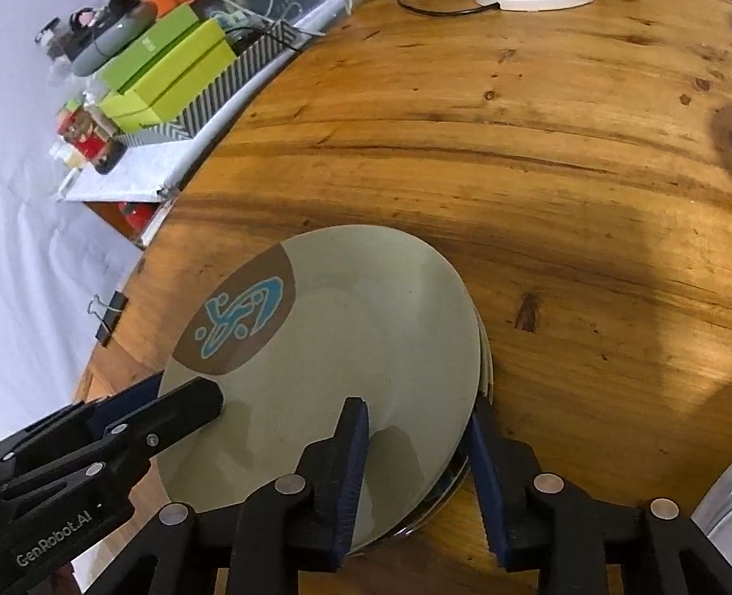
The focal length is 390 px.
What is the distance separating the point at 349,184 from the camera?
0.24m

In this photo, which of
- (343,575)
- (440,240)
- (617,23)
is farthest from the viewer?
(617,23)

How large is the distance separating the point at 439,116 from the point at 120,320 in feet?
1.01

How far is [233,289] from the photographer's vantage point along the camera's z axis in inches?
7.56

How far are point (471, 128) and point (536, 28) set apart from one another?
0.16 m

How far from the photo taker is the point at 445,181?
21.2 cm

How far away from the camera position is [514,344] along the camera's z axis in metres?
0.15

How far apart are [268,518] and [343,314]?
4.04 inches

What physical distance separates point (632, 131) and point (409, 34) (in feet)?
0.85

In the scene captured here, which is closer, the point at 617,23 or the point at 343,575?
the point at 343,575

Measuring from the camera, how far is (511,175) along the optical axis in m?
0.20

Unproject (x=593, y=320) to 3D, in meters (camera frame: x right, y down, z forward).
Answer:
(0.094, 0.009, 0.143)

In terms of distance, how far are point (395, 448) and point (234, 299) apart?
114mm

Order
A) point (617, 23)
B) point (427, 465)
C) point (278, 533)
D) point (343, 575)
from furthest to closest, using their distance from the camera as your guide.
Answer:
point (617, 23) → point (343, 575) → point (427, 465) → point (278, 533)

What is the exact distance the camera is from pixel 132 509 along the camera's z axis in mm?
96

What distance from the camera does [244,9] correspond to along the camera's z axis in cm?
45.1

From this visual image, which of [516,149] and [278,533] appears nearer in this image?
[278,533]

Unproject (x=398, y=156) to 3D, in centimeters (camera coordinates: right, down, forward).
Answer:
(1.9, -9.1, 23.9)

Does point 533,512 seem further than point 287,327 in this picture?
No

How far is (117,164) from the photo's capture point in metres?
0.56

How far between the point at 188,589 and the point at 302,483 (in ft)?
0.12

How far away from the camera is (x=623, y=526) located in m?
0.06

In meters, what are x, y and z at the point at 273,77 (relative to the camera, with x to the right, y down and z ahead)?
(-0.137, -0.306, 0.475)
